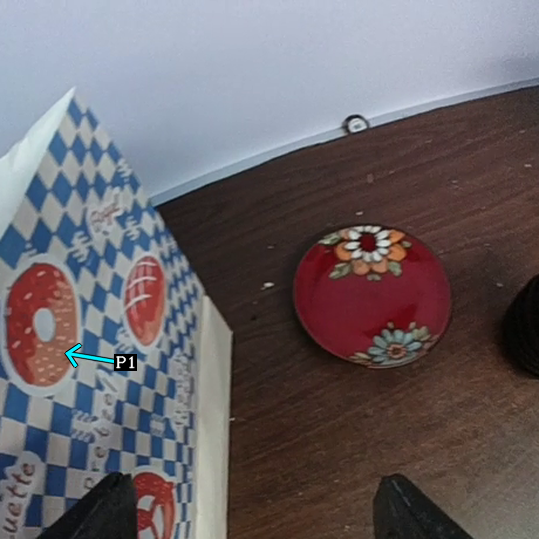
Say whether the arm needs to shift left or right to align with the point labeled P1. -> Pretty sure it's left.
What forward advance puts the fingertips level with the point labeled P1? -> 5.5 centimeters ahead.
